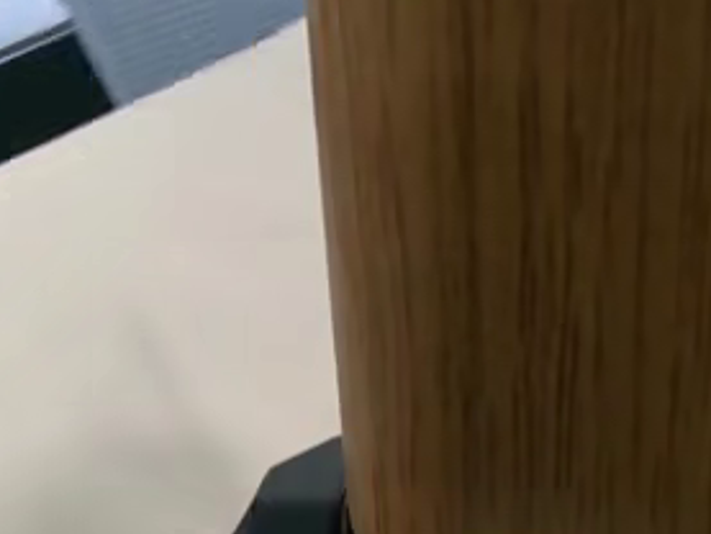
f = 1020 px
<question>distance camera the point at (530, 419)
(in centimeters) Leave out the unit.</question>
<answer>6.1</answer>
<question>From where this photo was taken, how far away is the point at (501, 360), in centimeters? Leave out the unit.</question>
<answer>6.0</answer>
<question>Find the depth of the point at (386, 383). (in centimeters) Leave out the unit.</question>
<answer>6.2</answer>
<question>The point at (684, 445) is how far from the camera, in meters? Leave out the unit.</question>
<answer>0.060</answer>
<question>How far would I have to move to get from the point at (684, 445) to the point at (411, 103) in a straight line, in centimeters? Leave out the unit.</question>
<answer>2.6</answer>
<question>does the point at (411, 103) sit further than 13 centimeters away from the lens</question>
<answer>no</answer>
